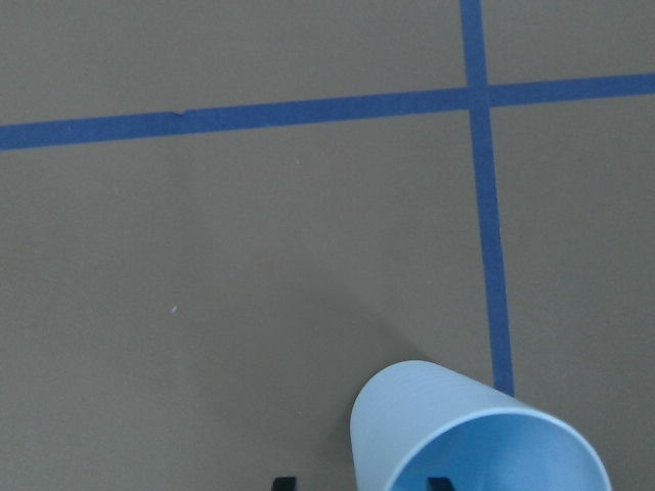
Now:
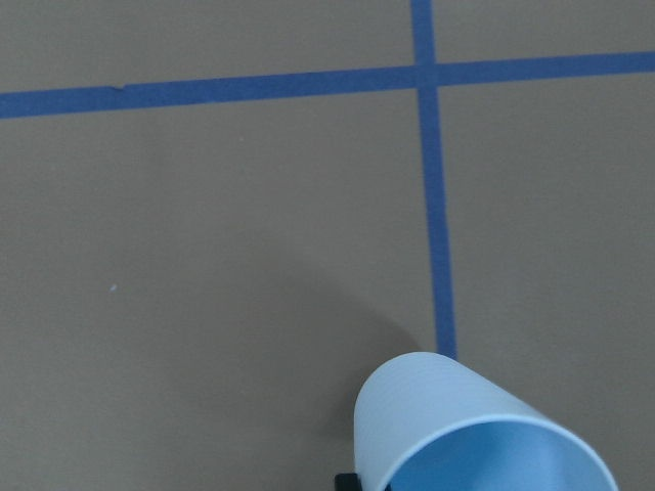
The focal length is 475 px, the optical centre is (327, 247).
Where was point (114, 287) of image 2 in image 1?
[173, 310]
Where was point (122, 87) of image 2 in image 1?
[183, 113]
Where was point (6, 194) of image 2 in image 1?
[70, 219]
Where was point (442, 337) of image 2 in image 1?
[498, 356]
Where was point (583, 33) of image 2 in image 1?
[633, 52]
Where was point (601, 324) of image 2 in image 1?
out of view
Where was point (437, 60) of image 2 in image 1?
[489, 82]
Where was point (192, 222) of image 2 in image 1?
[250, 244]
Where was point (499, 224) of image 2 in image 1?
[553, 243]
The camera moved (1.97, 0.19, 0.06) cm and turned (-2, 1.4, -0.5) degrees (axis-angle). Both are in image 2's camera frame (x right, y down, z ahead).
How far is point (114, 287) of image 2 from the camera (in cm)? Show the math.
In image 1: (173, 310)
Lens distortion: small
Without the rotation = (173, 310) rotated by (2, -1.4, 0.5) degrees = (160, 292)
Parallax in x = 160 - 114 = 46 px
Pixels from centre = 160 - 327 = -167 px
Depth = (focal length * move right - pixels from centre * move ahead) / parallax = (475 * 1.97 - (-167) * 0.06) / 46 = (935.75 - (-10.02)) / 46 = 945.77 / 46 = 20.6 cm
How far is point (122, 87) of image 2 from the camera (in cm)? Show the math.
In image 1: (183, 113)
Lens distortion: small
Without the rotation = (183, 113) rotated by (2, -1.4, 0.5) degrees = (170, 92)
Parallax in x = 170 - 122 = 48 px
Pixels from centre = 170 - 327 = -157 px
Depth = (focal length * move right - pixels from centre * move ahead) / parallax = (475 * 1.97 - (-157) * 0.06) / 48 = (935.75 - (-9.42)) / 48 = 945.17 / 48 = 19.7 cm
